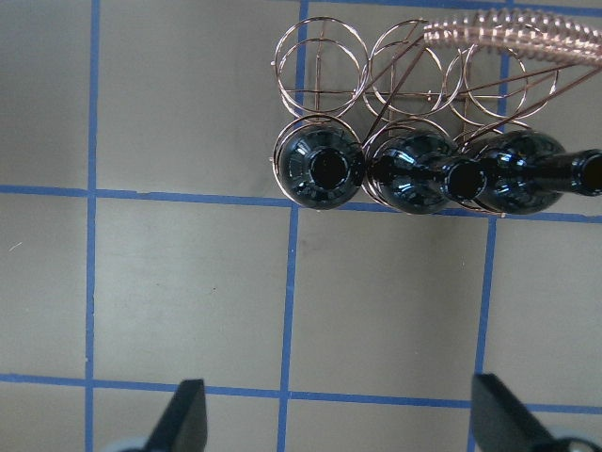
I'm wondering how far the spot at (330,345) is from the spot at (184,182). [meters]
0.265

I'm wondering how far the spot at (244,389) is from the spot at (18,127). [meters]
0.417

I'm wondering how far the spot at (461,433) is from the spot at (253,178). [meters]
0.408

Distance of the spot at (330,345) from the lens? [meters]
0.534

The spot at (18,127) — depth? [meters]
0.514

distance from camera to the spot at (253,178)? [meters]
0.517

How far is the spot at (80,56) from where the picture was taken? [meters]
0.506

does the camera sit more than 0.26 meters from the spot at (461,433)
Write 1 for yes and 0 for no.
1

